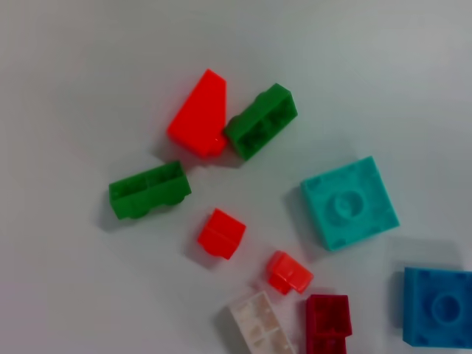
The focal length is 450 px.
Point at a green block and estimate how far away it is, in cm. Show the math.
Location: (259, 120)
Edge pixels: (232, 146), (291, 94)
Span in the image = √((291 - 232)² + (146 - 94)²) = 79 px
Physical span ≈ 3.2 cm
Depth = focal length · physical span / span in the image = 450 · 3.2 / 79 = 18.2 cm
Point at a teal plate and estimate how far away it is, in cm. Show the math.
Location: (348, 203)
Edge pixels: (311, 218), (385, 189)
Span in the image = √((385 - 311)² + (218 - 189)²) = 79 px
Physical span ≈ 3.3 cm
Depth = focal length · physical span / span in the image = 450 · 3.3 / 79 = 18.8 cm
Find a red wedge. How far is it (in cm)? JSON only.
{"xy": [200, 113], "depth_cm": 18.3}
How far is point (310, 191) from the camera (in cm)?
18.9
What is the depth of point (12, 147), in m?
0.190
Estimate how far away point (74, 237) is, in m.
0.189
